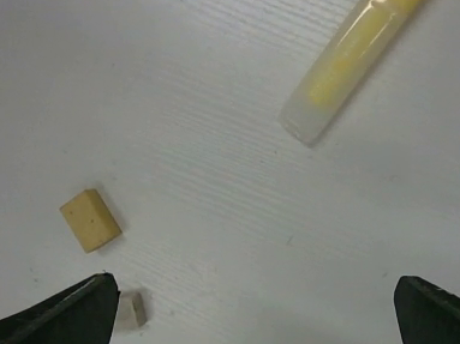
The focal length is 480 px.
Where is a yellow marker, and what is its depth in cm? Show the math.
Position in the image: (371, 36)
Endpoints: (349, 14), (391, 44)
Size in the image = sqrt((391 - 349)^2 + (44 - 14)^2) = 52 px
Actual size ≈ 2.5 cm
Depth = focal length * actual size / size in the image = 480 * 2.5 / 52 = 23.1 cm
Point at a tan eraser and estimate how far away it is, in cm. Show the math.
Position in the image: (91, 219)
Endpoints: (76, 196), (104, 243)
Size in the image = sqrt((104 - 76)^2 + (243 - 196)^2) = 55 px
Actual size ≈ 3.2 cm
Depth = focal length * actual size / size in the image = 480 * 3.2 / 55 = 27.9 cm
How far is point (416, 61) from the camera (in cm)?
23.4
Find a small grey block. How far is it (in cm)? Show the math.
Position in the image: (131, 308)
Endpoints: (131, 289), (131, 330)
Size in the image = 330 - 289 = 41 px
Actual size ≈ 2.4 cm
Depth = focal length * actual size / size in the image = 480 * 2.4 / 41 = 28.1 cm
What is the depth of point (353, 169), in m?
0.25
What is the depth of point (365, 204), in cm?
25.1
